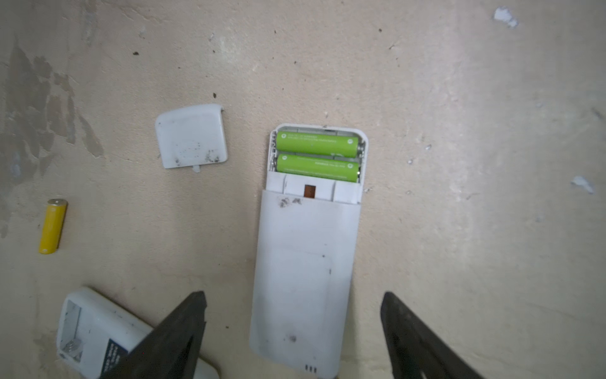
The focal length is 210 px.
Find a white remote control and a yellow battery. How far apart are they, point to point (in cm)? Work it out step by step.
White remote control: at (305, 262), depth ≈ 11.4 cm
Yellow battery: at (52, 226), depth ≈ 16.8 cm
Offset in the image plane ≈ 19.7 cm
Depth offset = 16.8 - 11.4 = 5.4 cm
Straight-line distance = √(offset in the image plane² + depth offset²) = √(19.7² + 5.4²) = 20.4 cm
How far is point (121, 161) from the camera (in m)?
0.156
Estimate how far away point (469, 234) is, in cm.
10.9
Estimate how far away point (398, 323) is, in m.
0.084
